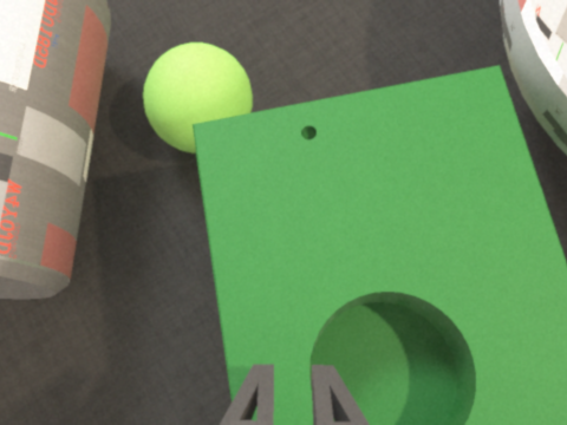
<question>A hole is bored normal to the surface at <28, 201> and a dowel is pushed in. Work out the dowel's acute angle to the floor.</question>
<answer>Approx. 28°</answer>
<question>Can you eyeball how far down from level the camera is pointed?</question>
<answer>Approx. 73°</answer>
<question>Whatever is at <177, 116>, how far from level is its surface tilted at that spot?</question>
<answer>Approx. 47°</answer>
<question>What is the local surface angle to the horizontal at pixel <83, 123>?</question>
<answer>Approx. 90°</answer>
